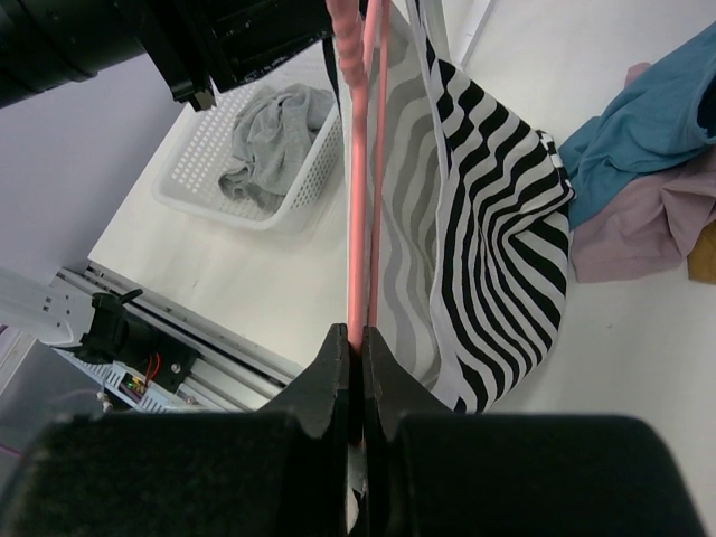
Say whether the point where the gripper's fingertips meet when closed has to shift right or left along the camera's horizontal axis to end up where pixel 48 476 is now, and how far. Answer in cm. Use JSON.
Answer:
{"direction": "left", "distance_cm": 2.0}

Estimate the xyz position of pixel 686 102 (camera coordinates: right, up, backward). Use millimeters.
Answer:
(365, 192, -487)

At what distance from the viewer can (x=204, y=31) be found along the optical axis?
7.09 inches

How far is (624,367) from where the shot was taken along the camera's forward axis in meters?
0.465

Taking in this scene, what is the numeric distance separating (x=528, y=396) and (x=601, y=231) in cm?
21.3

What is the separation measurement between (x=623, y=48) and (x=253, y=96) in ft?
1.937

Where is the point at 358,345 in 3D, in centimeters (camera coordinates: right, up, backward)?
(-0.1, -2.0, -11.9)

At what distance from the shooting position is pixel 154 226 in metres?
0.797

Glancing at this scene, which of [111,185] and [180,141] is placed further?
[111,185]

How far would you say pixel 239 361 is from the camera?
63.0cm

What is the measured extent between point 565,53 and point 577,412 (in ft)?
1.683

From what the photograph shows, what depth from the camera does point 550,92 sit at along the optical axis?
625 millimetres

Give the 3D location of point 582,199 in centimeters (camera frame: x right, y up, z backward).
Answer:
(26.9, 9.0, -53.2)

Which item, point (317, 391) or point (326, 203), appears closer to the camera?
point (317, 391)

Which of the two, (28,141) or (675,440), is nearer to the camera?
(675,440)

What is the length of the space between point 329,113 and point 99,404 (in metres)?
0.579

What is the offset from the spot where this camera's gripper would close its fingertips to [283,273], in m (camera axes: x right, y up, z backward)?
(-0.117, 0.019, -0.512)

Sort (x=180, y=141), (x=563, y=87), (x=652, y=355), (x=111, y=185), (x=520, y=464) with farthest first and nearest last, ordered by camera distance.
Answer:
(x=111, y=185), (x=180, y=141), (x=563, y=87), (x=652, y=355), (x=520, y=464)

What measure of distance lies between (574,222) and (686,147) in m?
0.140

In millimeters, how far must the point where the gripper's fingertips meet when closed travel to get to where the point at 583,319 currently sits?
432

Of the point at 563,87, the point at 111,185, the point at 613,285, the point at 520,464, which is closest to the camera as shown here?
the point at 520,464

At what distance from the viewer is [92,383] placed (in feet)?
2.309

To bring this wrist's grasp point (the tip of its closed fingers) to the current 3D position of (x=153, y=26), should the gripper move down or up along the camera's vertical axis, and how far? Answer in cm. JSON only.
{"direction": "up", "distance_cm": 11.3}

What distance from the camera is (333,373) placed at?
0.316ft

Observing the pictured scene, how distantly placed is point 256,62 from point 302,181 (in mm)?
377

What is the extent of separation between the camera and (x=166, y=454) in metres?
0.032

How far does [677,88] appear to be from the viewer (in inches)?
19.94
